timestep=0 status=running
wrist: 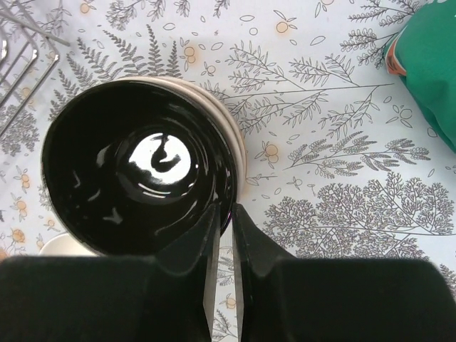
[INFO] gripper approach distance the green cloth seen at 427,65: 0.06 m.
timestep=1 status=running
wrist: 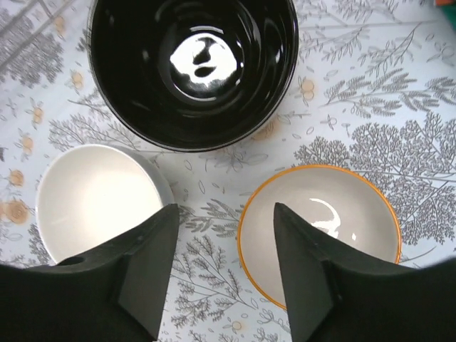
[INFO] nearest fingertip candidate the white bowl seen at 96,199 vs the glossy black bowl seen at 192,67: The glossy black bowl.
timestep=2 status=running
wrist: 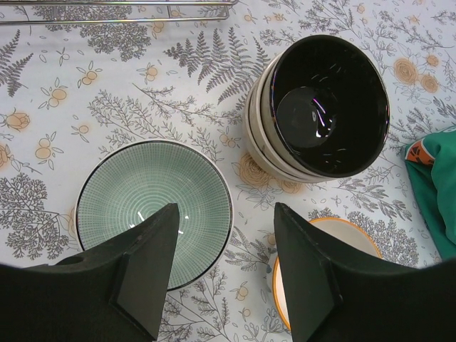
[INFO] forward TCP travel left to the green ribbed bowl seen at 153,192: 0.07 m.
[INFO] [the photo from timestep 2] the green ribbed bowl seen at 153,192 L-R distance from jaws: Left 0.07 m.
